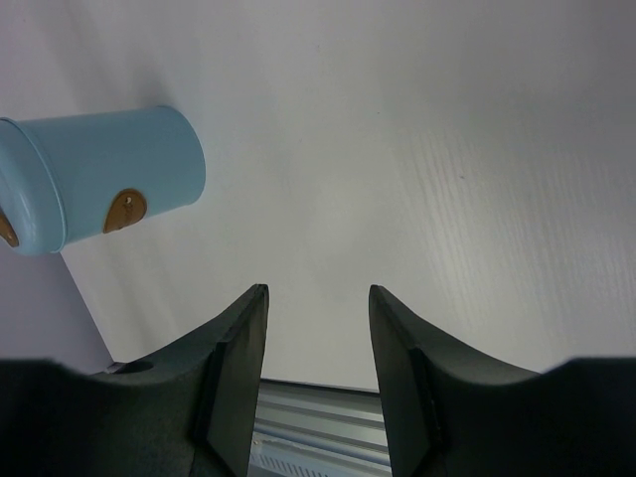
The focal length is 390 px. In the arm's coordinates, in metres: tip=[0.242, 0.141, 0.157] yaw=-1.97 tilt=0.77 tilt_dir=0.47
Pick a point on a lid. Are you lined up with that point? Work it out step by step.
Lid: at (32, 214)
Spot straight below the gripper: (449, 203)
Error right in the image: about -0.247 m
Error up in the image: about -0.012 m
Image right, in the arm's axes = (cos(yaw), sin(yaw)) = (cos(-1.97), sin(-1.97)) = (-0.389, -0.921)
Image up, in the arm's axes = (-sin(yaw), cos(yaw)) = (0.921, -0.389)
Move = error right * image right + error up * image up = -0.247 * (-0.389, -0.921) + (-0.012) * (0.921, -0.389) = (0.085, 0.232) m
Goal = tip + move = (0.242, 0.141) + (0.085, 0.232) = (0.327, 0.373) m
Distance to move = sqrt(0.085^2 + 0.232^2) = 0.247 m
Lined up (within 0.02 m)? 0.247 >= 0.02, so no
